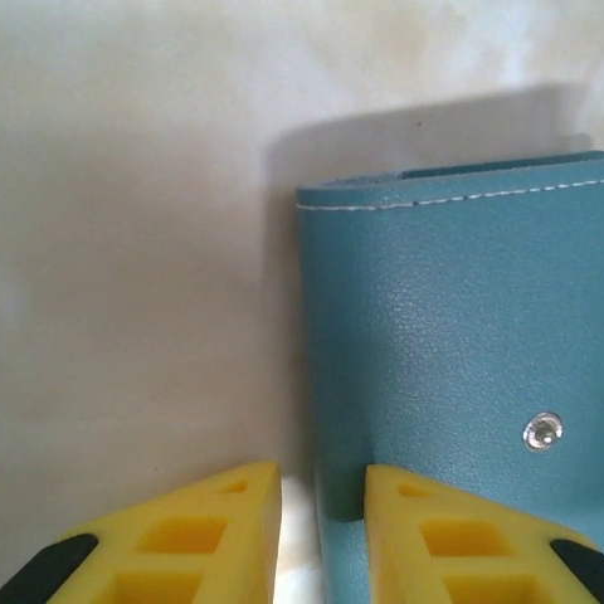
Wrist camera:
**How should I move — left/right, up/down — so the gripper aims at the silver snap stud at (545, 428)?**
4.6 cm right, 0.5 cm up

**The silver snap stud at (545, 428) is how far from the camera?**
10.1 cm

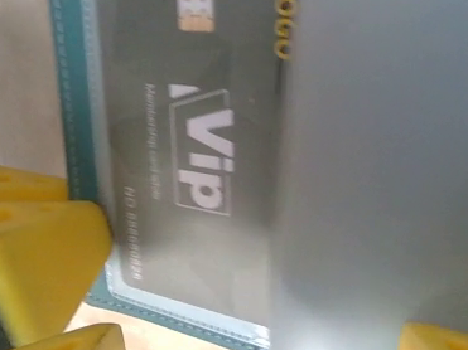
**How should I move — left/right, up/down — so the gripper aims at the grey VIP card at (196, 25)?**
1.4 cm left, 5.2 cm up

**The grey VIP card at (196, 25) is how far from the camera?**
10.7 cm

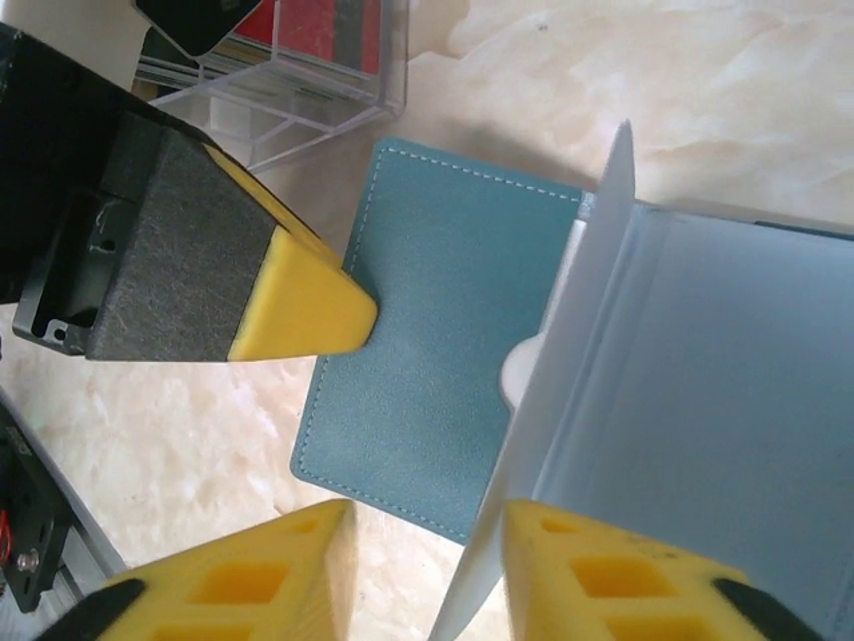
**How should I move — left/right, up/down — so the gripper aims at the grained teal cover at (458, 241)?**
0.8 cm right, 3.1 cm up

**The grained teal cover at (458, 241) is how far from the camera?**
14.3 cm

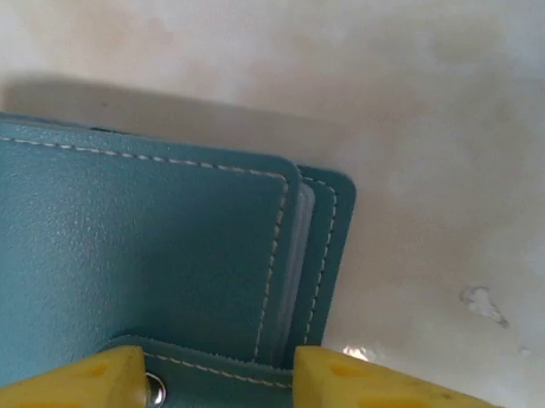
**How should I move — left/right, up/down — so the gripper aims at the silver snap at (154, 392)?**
1.3 cm left, 0.6 cm down

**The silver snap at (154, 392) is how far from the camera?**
9.5 cm

